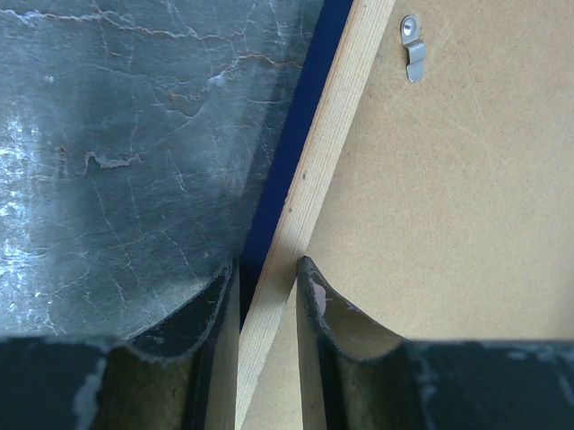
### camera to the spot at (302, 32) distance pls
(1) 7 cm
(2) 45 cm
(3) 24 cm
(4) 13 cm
4

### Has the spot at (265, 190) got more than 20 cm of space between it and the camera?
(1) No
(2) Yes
1

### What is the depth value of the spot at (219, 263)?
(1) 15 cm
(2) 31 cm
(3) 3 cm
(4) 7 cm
1

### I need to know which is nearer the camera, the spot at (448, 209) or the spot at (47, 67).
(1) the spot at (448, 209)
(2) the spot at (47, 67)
2

